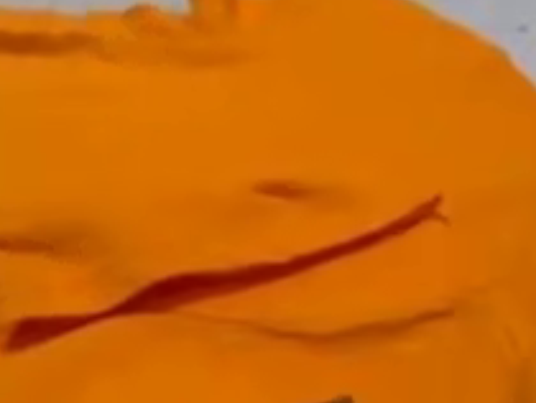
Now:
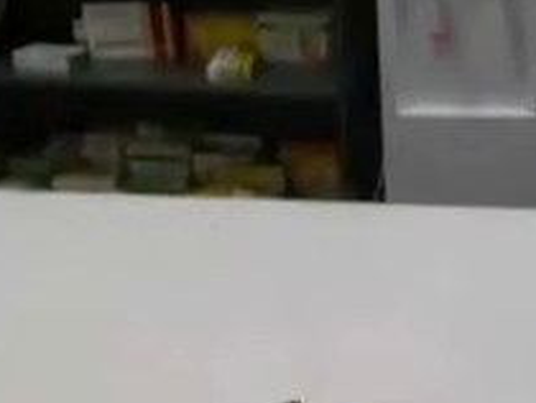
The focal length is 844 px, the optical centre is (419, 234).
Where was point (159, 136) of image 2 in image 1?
out of view
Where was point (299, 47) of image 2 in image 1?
out of view
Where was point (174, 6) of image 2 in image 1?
out of view
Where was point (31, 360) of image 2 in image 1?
[105, 4]
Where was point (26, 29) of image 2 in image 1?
out of view
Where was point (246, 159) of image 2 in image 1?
hidden
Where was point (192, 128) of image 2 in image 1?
out of view
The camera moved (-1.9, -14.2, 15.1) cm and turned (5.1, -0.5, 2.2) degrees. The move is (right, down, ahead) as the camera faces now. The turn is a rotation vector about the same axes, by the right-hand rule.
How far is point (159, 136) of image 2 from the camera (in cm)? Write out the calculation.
Match in image 1: out of view, so can't triangulate
Depth by eye: about 186.2 cm
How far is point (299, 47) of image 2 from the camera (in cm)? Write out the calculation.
Match in image 1: out of view, so can't triangulate
Depth by eye: about 169.5 cm
